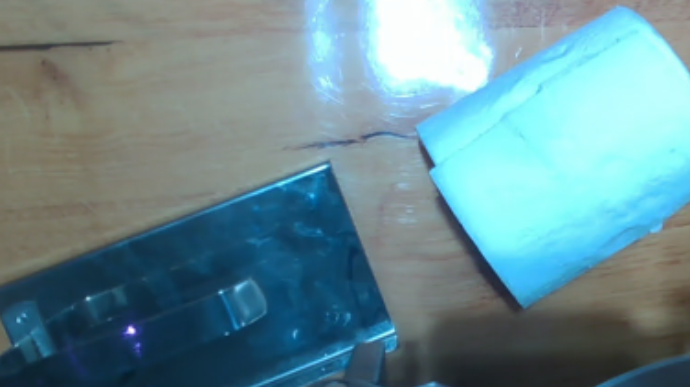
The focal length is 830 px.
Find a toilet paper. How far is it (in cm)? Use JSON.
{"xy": [578, 151], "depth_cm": 33.2}
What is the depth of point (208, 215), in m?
0.422
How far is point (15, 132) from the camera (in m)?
0.427
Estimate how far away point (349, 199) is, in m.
0.428
